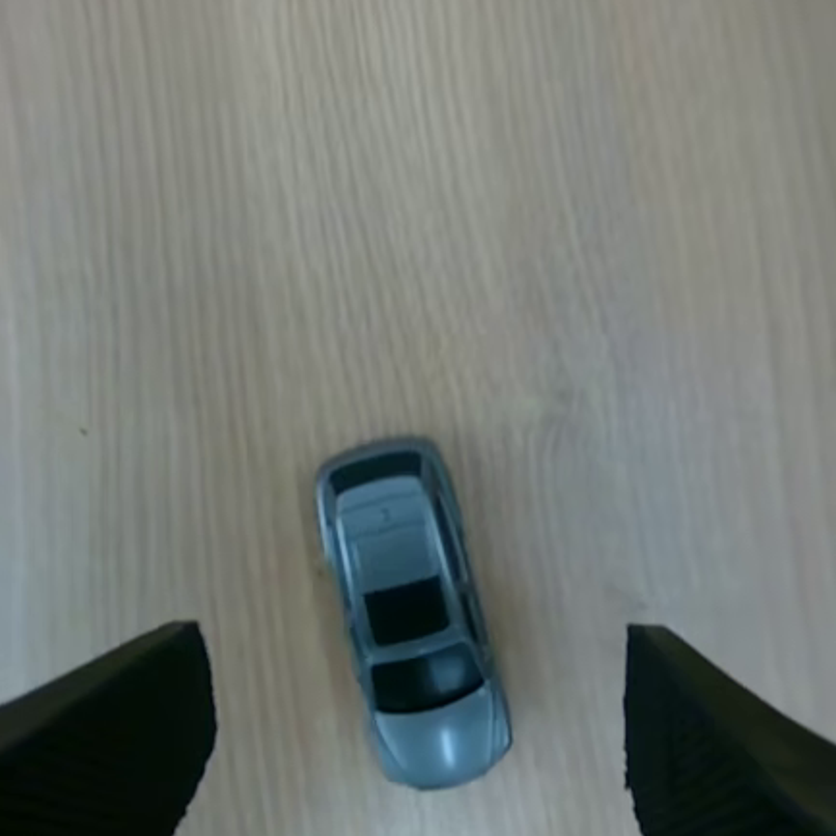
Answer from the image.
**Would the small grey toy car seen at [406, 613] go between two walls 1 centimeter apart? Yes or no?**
No.

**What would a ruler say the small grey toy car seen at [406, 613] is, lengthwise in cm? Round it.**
7 centimeters.

